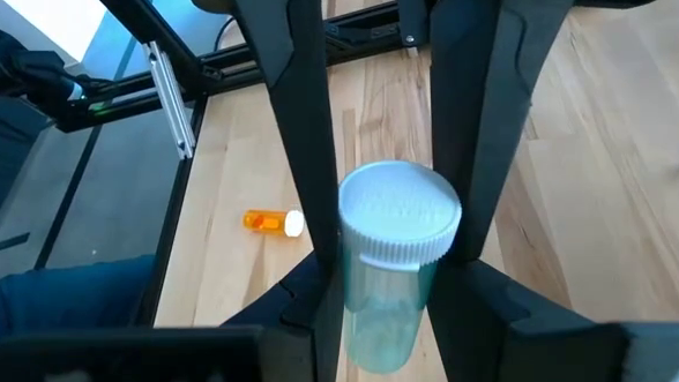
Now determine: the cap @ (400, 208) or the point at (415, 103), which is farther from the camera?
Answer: Of the cap @ (400, 208) and the point at (415, 103), the one farther from the camera is the point at (415, 103).
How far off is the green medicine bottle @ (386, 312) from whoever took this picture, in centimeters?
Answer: From where the picture was taken, the green medicine bottle @ (386, 312) is about 9.3 cm away.
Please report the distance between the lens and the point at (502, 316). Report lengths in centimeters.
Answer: The estimated depth of the point at (502, 316) from the camera is 6.1 cm.
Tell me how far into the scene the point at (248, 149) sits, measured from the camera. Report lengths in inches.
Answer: The estimated depth of the point at (248, 149) from the camera is 18.9 in.
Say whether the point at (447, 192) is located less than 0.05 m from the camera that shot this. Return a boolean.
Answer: False
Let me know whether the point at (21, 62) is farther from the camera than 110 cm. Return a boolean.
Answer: False
